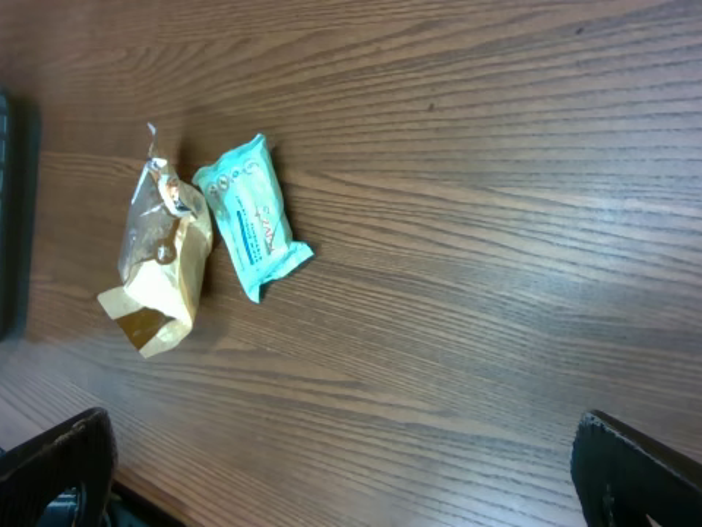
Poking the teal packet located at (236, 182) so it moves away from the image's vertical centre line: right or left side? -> right
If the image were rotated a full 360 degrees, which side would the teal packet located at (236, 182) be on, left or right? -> left
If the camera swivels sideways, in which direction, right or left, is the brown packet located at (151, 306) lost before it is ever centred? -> right
